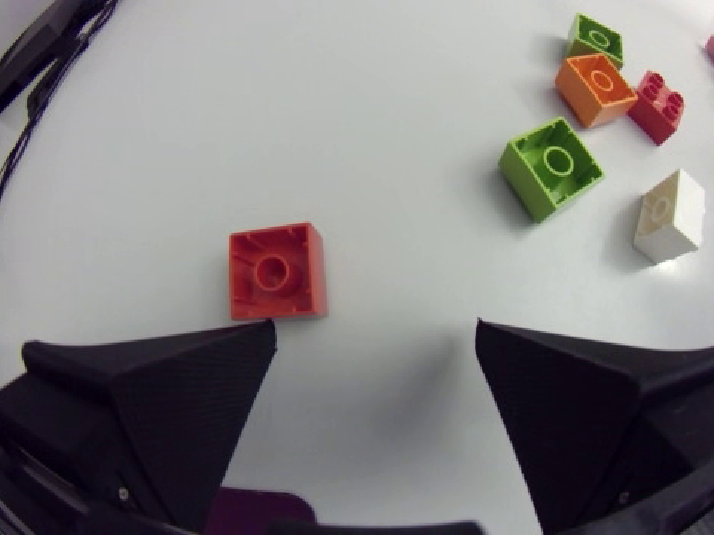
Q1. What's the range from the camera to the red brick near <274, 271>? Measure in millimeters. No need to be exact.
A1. 124mm

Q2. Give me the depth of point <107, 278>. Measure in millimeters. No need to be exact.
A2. 150mm

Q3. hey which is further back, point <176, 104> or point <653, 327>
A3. point <176, 104>

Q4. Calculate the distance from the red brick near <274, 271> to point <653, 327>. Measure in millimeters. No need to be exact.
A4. 169mm

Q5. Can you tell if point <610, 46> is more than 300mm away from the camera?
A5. no

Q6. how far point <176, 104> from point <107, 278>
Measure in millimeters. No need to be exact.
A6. 110mm

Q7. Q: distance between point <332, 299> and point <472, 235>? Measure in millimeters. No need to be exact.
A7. 61mm

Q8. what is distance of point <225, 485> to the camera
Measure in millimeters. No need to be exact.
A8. 122mm

